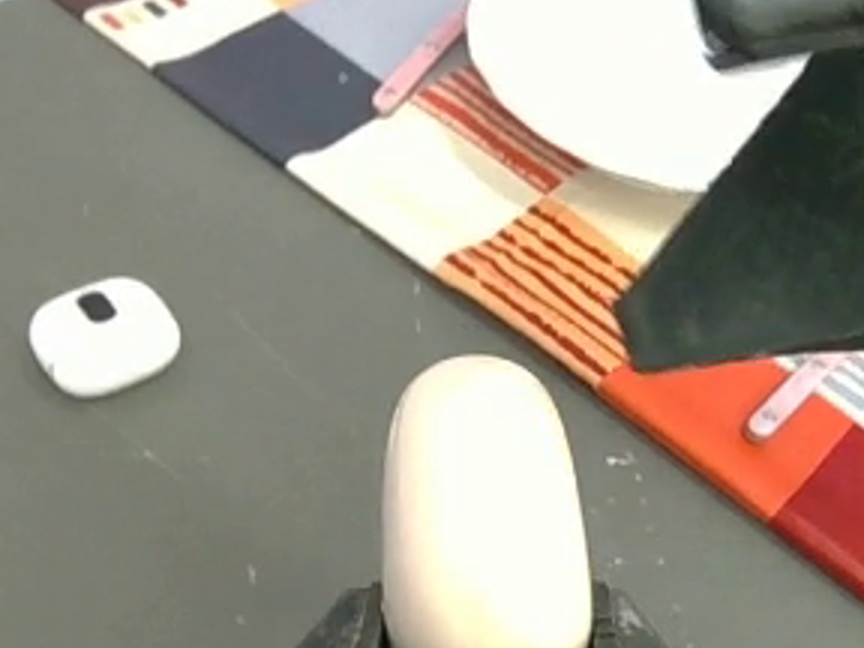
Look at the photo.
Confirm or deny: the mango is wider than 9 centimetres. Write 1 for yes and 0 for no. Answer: No mango in view, so I can't say.
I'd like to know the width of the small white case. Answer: 5.4 centimetres
